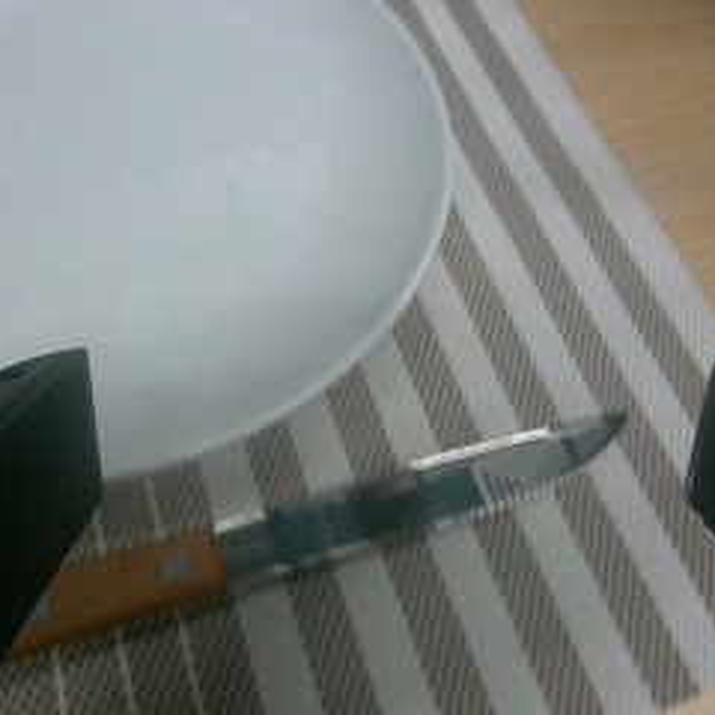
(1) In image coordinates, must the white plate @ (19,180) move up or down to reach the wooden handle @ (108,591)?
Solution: down
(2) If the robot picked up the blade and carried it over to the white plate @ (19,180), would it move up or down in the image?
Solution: up
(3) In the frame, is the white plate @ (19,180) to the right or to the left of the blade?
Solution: left
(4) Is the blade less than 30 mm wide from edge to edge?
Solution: yes
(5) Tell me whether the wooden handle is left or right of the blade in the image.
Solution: left
